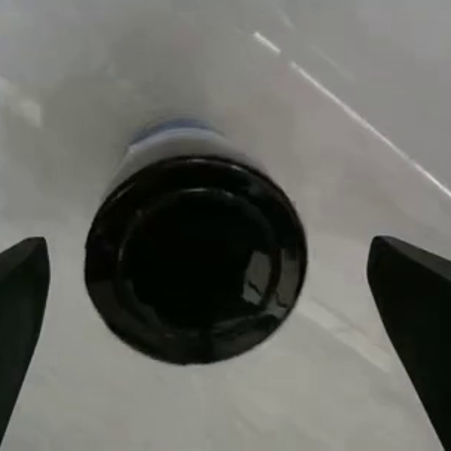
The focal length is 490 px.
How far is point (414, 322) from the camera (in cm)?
9.1
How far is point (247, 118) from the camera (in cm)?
19.6
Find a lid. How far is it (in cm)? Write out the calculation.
Pixel: (195, 258)
Endpoints: (95, 215), (296, 301)
Span in the image = sqrt((296 - 95)**2 + (301 - 215)**2) = 219 px
True span ~ 4.4 cm
Distance = focal length * true span / span in the image = 490 * 4.4 / 219 = 9.8 cm
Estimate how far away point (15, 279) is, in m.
0.09
